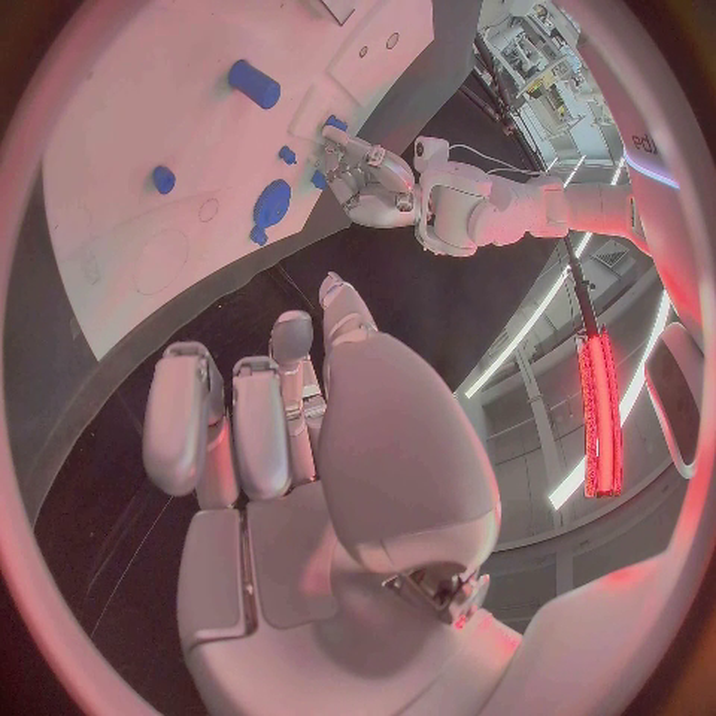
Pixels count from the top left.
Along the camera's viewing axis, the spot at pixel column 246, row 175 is 6 inches out.
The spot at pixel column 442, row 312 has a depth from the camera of 43 inches.
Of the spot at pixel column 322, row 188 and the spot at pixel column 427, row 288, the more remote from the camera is the spot at pixel column 427, row 288.
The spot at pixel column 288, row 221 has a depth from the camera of 13 inches.
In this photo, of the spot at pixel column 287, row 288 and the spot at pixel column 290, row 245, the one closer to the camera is the spot at pixel column 290, row 245.
